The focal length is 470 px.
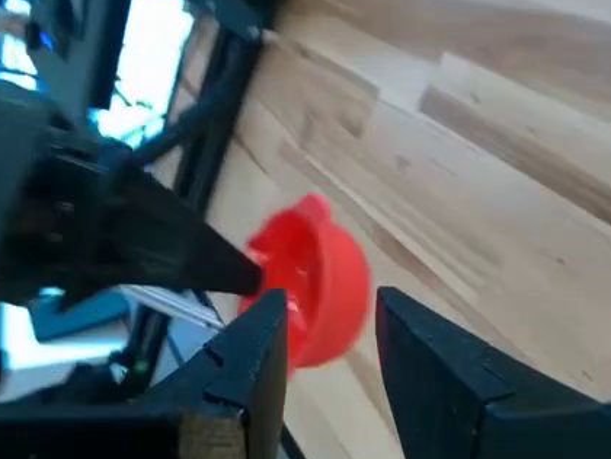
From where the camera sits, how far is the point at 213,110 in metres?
0.515

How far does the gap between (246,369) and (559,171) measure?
0.263 meters

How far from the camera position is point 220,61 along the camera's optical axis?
0.538 m

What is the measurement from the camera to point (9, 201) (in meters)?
0.101

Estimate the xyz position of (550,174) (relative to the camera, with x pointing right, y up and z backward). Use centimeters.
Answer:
(14.2, 3.2, -27.7)

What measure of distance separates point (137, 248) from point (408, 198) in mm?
228

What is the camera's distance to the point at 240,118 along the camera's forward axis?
533 mm

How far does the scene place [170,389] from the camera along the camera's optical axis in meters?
0.061

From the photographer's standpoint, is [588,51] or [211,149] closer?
[588,51]

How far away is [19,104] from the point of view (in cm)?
10.1

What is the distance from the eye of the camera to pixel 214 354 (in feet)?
0.233

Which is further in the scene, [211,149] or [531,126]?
[211,149]

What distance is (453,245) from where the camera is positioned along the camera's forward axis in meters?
0.326

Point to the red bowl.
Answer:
(313, 300)

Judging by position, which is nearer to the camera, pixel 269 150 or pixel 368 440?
pixel 368 440

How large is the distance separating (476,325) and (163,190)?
22.6cm

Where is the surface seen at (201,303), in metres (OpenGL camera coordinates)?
(-0.129, -0.092, -0.583)

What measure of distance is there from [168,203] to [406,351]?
0.402 feet
